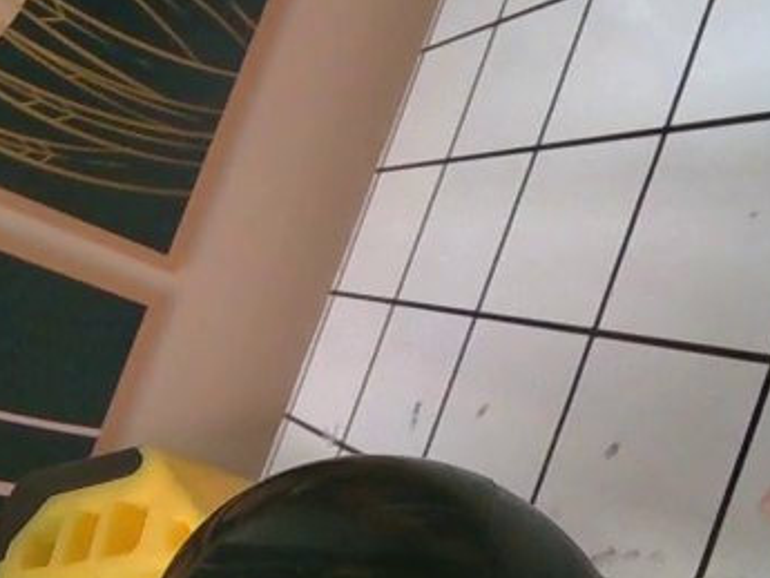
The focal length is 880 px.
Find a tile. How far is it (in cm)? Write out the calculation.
Location: (722, 235)
Endpoints: (686, 341), (762, 121)
Apparent span = sqrt((762 - 686)**2 + (341 - 121)**2) = 233 px
Physical span ~ 9.5 cm
Depth = focal length * physical span / apparent span = 880 * 9.5 / 233 = 35.9 cm
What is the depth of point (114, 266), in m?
0.684
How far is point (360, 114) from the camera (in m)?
0.747
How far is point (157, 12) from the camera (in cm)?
67.5
